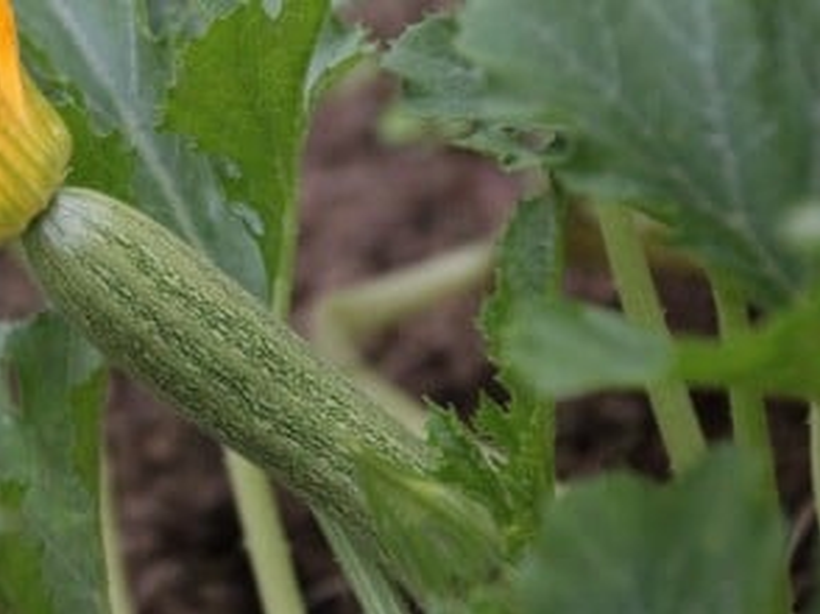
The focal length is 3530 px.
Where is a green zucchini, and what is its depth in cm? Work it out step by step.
Pixel: (210, 350)
Opposite edges: (40, 216), (416, 467)
Apparent span = √((416 − 40)² + (467 − 216)²) = 452 px
Real span ≈ 14.3 cm
Depth = focal length × real span ÷ apparent span = 3530 × 14.3 ÷ 452 = 111.7 cm
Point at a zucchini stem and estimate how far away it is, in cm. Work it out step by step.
Pixel: (654, 319)
Opposite edges: (609, 205), (690, 467)
Apparent span = √((690 − 609)² + (467 − 205)²) = 274 px
Real span ≈ 9.1 cm
Depth = focal length × real span ÷ apparent span = 3530 × 9.1 ÷ 274 = 117.2 cm
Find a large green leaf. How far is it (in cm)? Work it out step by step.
Pixel: (525, 414)
Opposite edges: (506, 553), (536, 199)
Apparent span = √((536 − 506)² + (553 − 199)²) = 355 px
Real span ≈ 11.0 cm
Depth = focal length × real span ÷ apparent span = 3530 × 11.0 ÷ 355 = 109.4 cm
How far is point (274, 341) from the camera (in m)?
1.123
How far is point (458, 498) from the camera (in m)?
1.064
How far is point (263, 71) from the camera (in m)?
1.150
